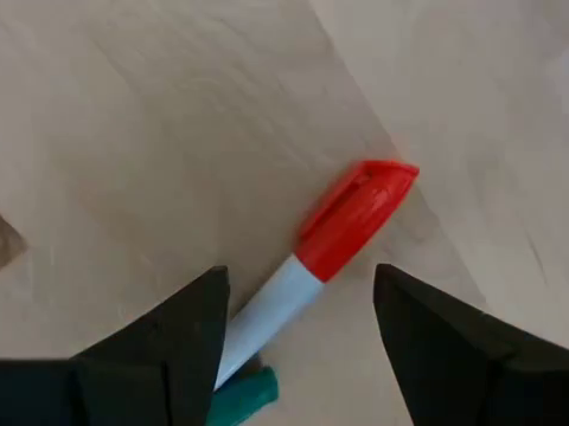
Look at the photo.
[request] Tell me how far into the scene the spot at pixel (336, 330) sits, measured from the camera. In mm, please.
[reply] 107 mm
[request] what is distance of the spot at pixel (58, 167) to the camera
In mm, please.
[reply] 84 mm
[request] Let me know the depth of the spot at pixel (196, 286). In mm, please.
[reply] 87 mm
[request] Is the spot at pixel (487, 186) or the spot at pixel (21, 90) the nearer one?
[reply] the spot at pixel (21, 90)
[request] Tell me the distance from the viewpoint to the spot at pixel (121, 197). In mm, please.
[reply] 88 mm
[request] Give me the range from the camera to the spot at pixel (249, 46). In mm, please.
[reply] 84 mm
